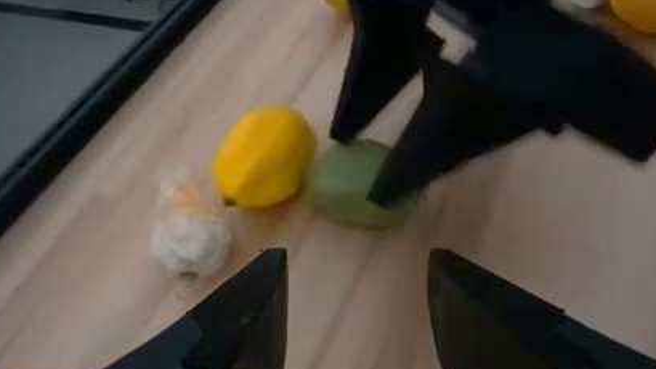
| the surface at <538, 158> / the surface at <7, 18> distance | 265.3 centimeters. |
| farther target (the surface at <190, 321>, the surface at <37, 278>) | The surface at <37, 278>. |
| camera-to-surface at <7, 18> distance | 230.0 centimeters. |
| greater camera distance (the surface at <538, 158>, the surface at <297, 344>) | The surface at <538, 158>. |
